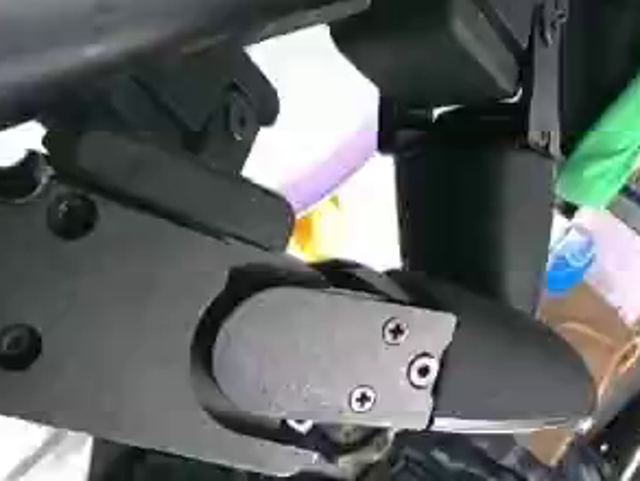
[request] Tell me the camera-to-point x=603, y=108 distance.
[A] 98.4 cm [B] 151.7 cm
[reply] [A]
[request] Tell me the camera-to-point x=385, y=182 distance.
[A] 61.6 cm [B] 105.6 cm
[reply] [A]
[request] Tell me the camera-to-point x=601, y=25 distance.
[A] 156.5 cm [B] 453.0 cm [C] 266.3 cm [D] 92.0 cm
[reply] [D]
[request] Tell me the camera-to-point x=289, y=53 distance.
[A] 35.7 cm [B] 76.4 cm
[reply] [A]
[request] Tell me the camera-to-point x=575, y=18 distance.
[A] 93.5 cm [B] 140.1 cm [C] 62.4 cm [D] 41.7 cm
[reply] [A]
